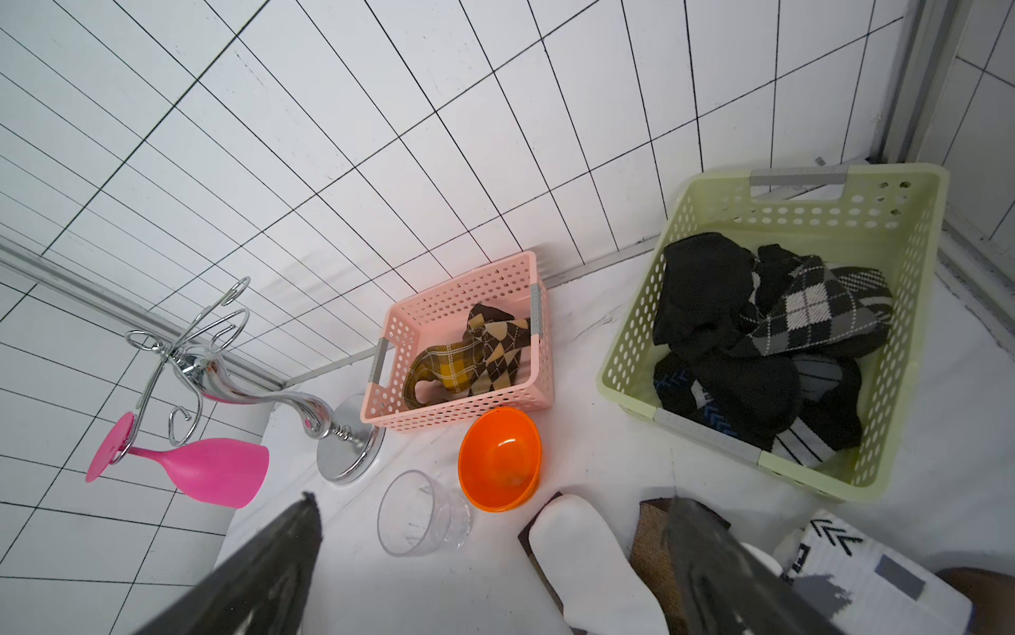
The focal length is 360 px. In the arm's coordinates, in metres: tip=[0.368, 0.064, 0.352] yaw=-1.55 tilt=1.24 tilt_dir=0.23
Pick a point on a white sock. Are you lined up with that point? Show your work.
White sock: at (611, 605)
Spot straight below the gripper: (684, 611)
Offset right in the picture ≈ -0.048 m
Offset up in the picture ≈ 0.002 m
Picture right, in the arm's axes = (cos(yaw), sin(yaw)) = (cos(-1.55), sin(-1.55)) = (0.021, -1.000)
Picture up, in the arm's axes = (-sin(yaw), cos(yaw)) = (1.000, 0.021)
Move = offset right × picture right + offset up × picture up = -0.048 × (0.021, -1.000) + 0.002 × (1.000, 0.021) = (0.001, 0.048) m
Target = tip + move = (0.368, 0.064) + (0.001, 0.048) = (0.369, 0.112) m
Length of the move = √(0.001² + 0.048²) = 0.048 m
Lined up (within 0.02 m)? 0.048 ≥ 0.02, so no
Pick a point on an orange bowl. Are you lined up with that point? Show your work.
Orange bowl: at (502, 446)
Spot straight below the gripper: (684, 611)
Offset right in the picture ≈ -0.166 m
Offset up in the picture ≈ 0.160 m
Picture right, in the arm's axes = (cos(yaw), sin(yaw)) = (cos(-1.55), sin(-1.55)) = (0.021, -1.000)
Picture up, in the arm's axes = (-sin(yaw), cos(yaw)) = (1.000, 0.021)
Move = offset right × picture right + offset up × picture up = -0.166 × (0.021, -1.000) + 0.160 × (1.000, 0.021) = (0.157, 0.169) m
Target = tip + move = (0.368, 0.064) + (0.157, 0.169) = (0.525, 0.233) m
Length of the move = √(0.157² + 0.169²) = 0.231 m
Lined up (within 0.02 m)? 0.231 ≥ 0.02, so no
